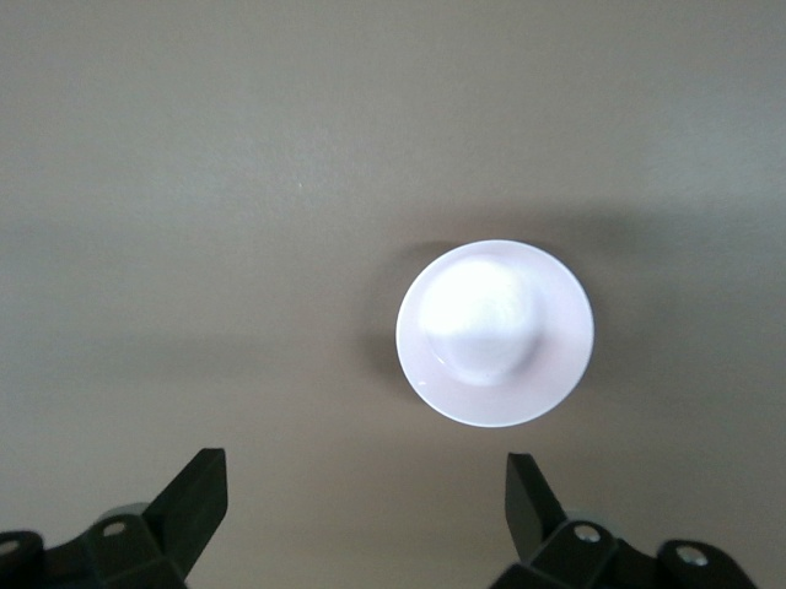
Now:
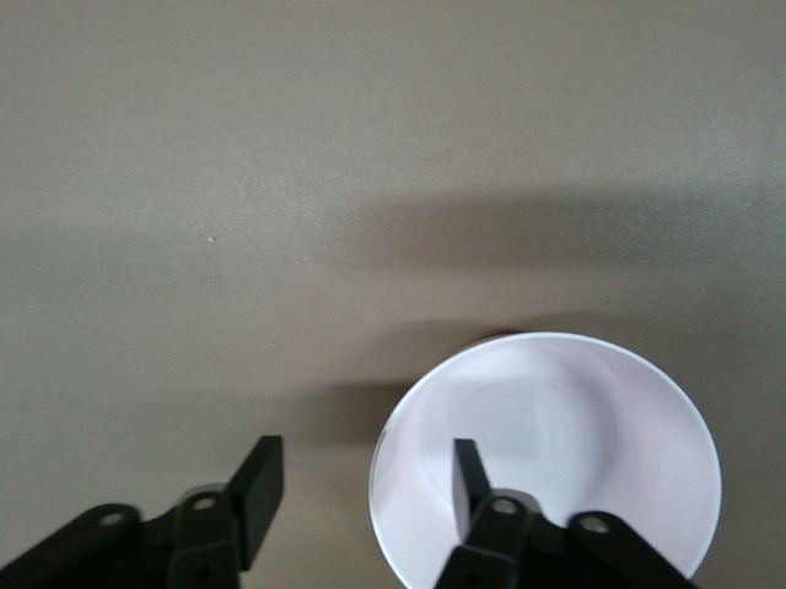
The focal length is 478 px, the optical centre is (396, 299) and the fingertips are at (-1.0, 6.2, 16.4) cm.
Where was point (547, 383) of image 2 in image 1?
[501, 282]
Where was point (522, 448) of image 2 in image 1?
[488, 324]
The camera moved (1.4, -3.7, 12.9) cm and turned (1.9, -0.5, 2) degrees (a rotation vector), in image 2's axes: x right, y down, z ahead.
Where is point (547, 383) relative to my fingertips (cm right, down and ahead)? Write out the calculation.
Same point in image 1: (501, 282)
Lens distortion: small
Without the rotation = (501, 282) rotated by (-1.9, 0.5, -2) degrees = (505, 294)
Parallax in y = 294 - 383 = -89 px
Pixels from centre = 294 - 299 = -5 px
Depth = (focal length × move down - pixels from centre × move ahead) / parallax = (478 × (-3.7) - (-5) × 12.9) / (-89) = (-1768.6 - (-64.5)) / (-89) = -1704.1 / (-89) = 19.1 cm
Right of the camera = (x - centre x) × depth / focal length = (547 - 396) × 19.1 / 478 = 6.0 cm
Down from the camera = (y - centre y) × depth / focal length = (383 - 299) × 19.1 / 478 = 3.4 cm
From the fingertips = (right, down, depth) - fingertips = (6.0, 3.4, 19.1) - (-1.0, 6.2, 16.4) = (7.0, -2.8, 2.7) cm
Is that point where the fingertips would close? no
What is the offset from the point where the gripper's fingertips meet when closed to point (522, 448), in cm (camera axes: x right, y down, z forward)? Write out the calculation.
Same point in image 1: (488, 324)
Lens distortion: small
Without the rotation = (488, 324) rotated by (-1.9, 0.5, -2) degrees = (494, 337)
Parallax in y = 337 - 448 = -111 px
Pixels from centre = 337 - 299 = 38 px
Depth = (focal length × move down - pixels from centre × move ahead) / parallax = (478 × (-3.7) - 38 × 12.9) / (-111) = (-1768.6 - 490.2) / (-111) = -2258.8 / (-111) = 20.3 cm
Right of the camera = (x - centre x) × depth / focal length = (522 - 396) × 20.3 / 478 = 5.4 cm
Down from the camera = (y - centre y) × depth / focal length = (448 - 299) × 20.3 / 478 = 6.3 cm
From the fingertips = (right, down, depth) - fingertips = (5.4, 6.3, 20.3) - (-1.0, 6.2, 16.4) = (6.4, 0.1, 3.9) cm
Is that point where the fingertips would close? no
